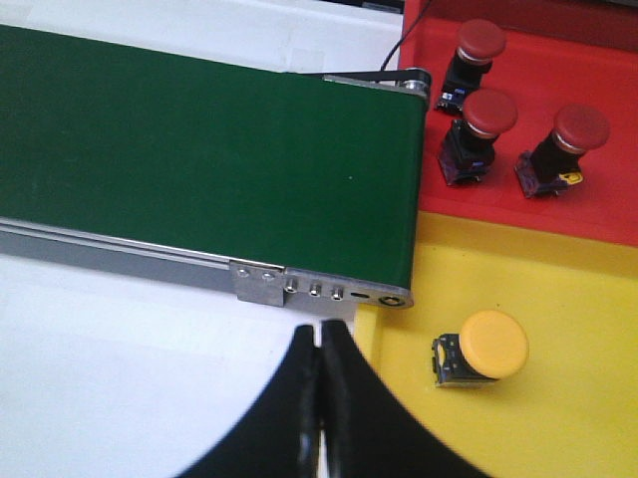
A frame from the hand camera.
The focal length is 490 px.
In the pointing direction, the distance still to close between the jaws and the red plastic tray at (x=548, y=74) is 38.9 cm.
The TCP, moving up or down in the tool frame to center on the red plastic tray at (x=548, y=74), needs to go 4.3 cm up.
To line the gripper up with the red plastic tray at (x=548, y=74), it needs to move 21.2 cm right.
Ignoring sideways offset, the yellow tray at (x=561, y=418) is ahead of the fingertips along the tool axis by 16.6 cm.
Depth-wise, along the approach, the yellow button lies in front of the fingers by 13.5 cm.
The left/right gap between the gripper fingers and the yellow tray at (x=561, y=418) measures 15.9 cm right.
The lateral shift required before the jaws line up with the yellow button is 9.3 cm right.
